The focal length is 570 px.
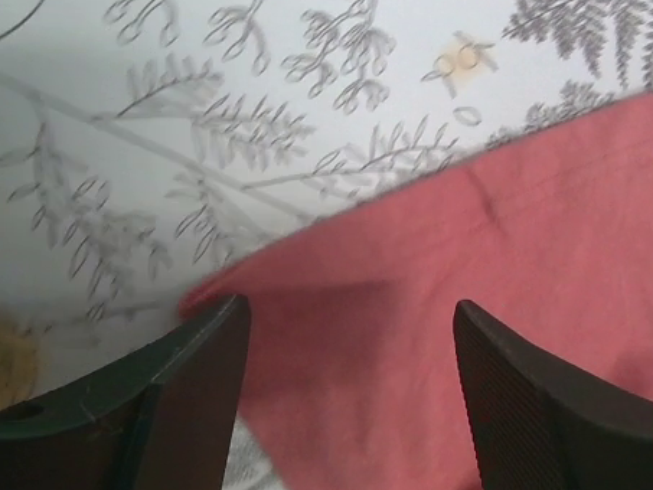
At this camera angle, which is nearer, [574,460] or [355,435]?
[574,460]

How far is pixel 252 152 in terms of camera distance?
152 millimetres

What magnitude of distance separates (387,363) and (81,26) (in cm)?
12.3

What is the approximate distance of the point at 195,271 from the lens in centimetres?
15.2

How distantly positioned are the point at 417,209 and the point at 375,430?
69mm

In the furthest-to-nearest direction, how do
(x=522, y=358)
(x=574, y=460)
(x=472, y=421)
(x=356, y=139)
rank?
(x=356, y=139)
(x=472, y=421)
(x=522, y=358)
(x=574, y=460)

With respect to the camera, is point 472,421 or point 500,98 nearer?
point 472,421

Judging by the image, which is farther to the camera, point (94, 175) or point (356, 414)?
point (356, 414)

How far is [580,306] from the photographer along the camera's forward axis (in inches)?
7.67

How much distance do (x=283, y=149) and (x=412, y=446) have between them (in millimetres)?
102

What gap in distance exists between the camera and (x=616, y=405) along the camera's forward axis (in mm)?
77

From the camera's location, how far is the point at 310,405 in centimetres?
16.7

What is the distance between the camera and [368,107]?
0.161 m

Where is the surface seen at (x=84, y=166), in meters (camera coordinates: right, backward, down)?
(-0.059, -0.140, -0.019)

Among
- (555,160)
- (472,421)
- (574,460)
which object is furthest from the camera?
(555,160)

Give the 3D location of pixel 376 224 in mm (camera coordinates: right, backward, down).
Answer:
(15, -166, -6)

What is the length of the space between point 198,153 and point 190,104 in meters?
0.012

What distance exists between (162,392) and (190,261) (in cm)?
6.7

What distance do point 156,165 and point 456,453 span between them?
0.131m

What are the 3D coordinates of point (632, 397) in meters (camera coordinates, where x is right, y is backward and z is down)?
(0.046, -0.083, 0.023)

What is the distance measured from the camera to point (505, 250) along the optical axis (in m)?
0.182

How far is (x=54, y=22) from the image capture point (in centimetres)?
13.3

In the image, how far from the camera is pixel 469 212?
17.5 cm
